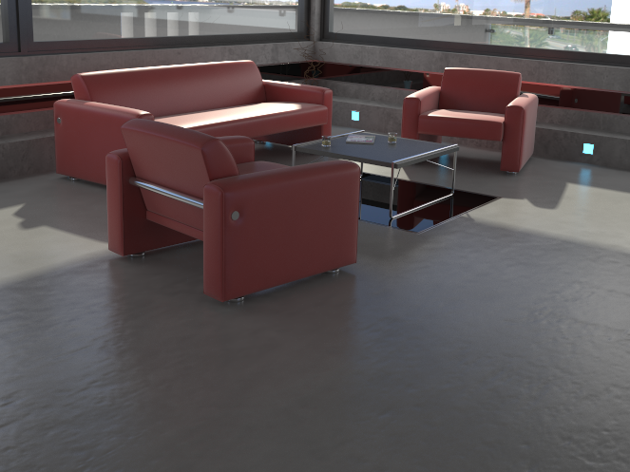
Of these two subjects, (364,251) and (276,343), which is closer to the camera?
(276,343)

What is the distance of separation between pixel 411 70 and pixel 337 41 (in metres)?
1.21

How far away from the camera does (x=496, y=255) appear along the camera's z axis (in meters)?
5.49

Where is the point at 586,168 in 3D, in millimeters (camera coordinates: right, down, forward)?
(2706, -670, 8277)

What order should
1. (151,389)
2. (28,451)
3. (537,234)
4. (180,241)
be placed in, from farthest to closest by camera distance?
(537,234)
(180,241)
(151,389)
(28,451)

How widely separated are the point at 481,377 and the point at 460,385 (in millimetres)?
133

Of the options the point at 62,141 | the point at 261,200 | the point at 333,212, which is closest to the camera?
the point at 261,200

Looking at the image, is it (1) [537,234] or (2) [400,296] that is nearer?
(2) [400,296]

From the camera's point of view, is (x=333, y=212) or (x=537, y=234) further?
(x=537, y=234)

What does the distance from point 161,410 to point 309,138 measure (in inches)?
213

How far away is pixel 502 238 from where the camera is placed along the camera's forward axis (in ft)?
19.3

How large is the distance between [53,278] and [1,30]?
11.2ft

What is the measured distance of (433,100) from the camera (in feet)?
27.8

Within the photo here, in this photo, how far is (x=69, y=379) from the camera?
12.1ft

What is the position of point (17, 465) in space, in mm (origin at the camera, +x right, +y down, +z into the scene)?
(-1044, 805, 3051)

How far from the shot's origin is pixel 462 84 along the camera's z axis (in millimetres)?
8571

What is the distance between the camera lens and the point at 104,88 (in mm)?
7140

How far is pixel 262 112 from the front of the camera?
7.67 m

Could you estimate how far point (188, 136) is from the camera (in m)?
4.50

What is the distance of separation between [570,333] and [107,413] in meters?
2.31

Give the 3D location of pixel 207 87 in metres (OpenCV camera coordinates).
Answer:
(-1.03, -1.43, 8.08)

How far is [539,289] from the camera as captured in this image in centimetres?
491

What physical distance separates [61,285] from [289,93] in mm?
4338
